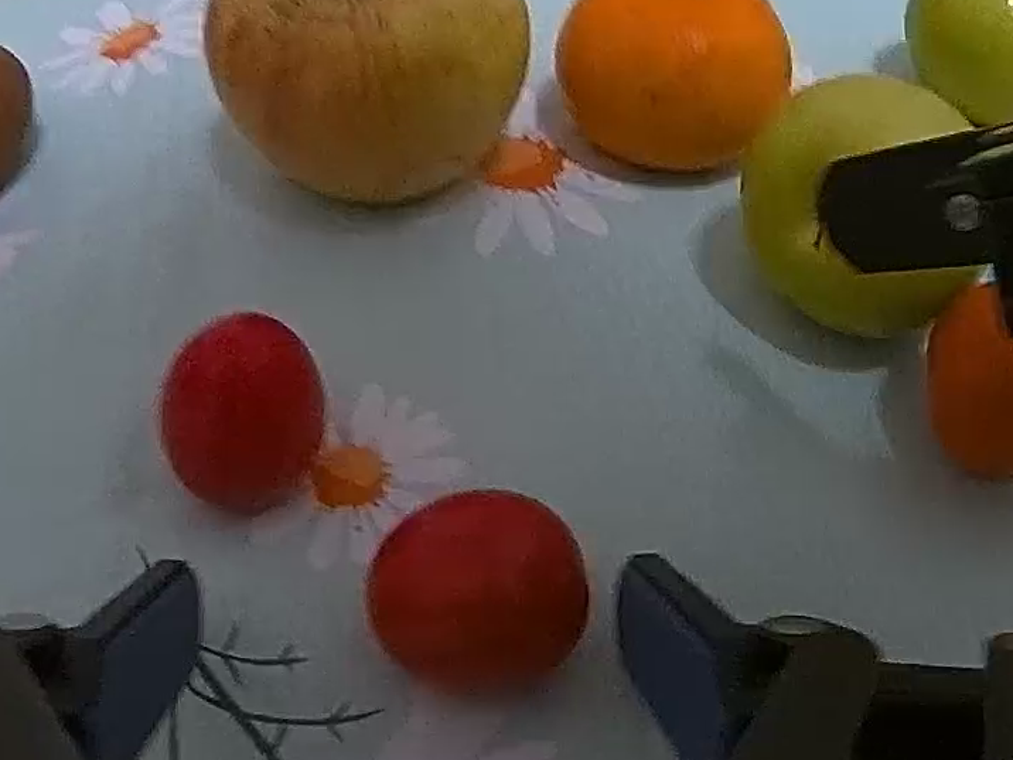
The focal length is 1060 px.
> For the large orange @ <669, 54>, the stationary target, which direction must the small red fruit @ <245, 399> be moved horizontally in the image?
right
> From the camera's view, to reach the large orange @ <669, 54>, which way must the apple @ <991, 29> travel horizontally?
left
> Would you say the small red fruit @ <245, 399> is wider than 0.014 metres? Reply YES or NO.
YES
